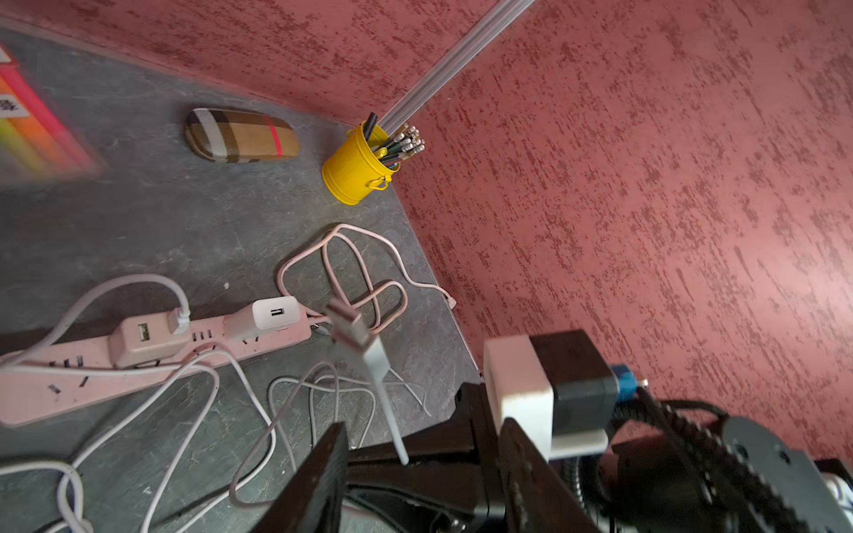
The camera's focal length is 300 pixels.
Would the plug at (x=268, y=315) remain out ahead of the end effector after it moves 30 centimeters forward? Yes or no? No
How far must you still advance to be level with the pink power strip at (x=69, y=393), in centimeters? 8.8 centimeters
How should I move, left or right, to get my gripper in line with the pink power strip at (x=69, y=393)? Left
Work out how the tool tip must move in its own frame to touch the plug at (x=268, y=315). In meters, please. 0.146 meters to the left / 0.080 meters down / 0.169 meters forward
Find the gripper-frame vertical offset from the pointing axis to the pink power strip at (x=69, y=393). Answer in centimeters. 8.3 centimeters down
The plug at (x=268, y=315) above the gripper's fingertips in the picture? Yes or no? Yes
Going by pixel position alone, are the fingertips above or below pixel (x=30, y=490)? Above
